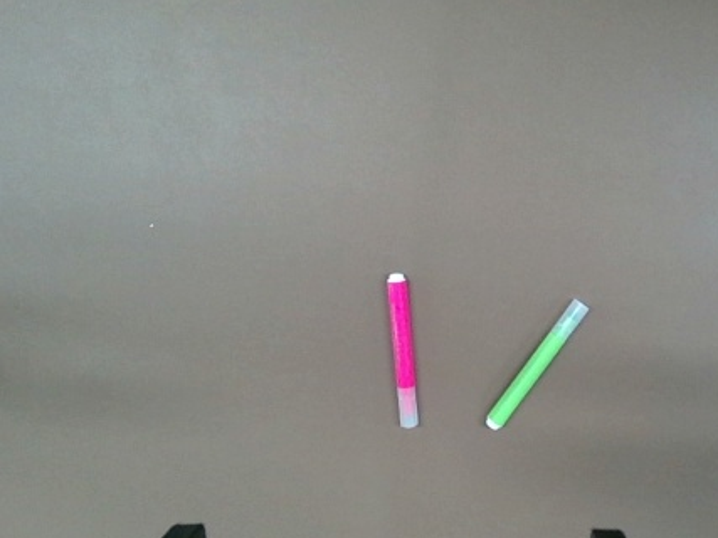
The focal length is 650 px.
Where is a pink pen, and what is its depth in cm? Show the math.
Position in the image: (397, 281)
Edges: (396, 274), (410, 427)
Size in the image = √((410 − 396)² + (427 − 274)²) = 154 px
Physical size ≈ 13.4 cm
Depth = focal length × physical size ÷ size in the image = 650 × 13.4 ÷ 154 = 56.6 cm
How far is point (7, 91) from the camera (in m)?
0.531
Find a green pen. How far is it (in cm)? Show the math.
Position in the image: (572, 315)
Edges: (490, 427), (582, 303)
Size in the image = √((582 − 490)² + (427 − 303)²) = 154 px
Physical size ≈ 13.3 cm
Depth = focal length × physical size ÷ size in the image = 650 × 13.3 ÷ 154 = 56.1 cm
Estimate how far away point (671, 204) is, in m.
0.542
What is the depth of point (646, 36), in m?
0.521
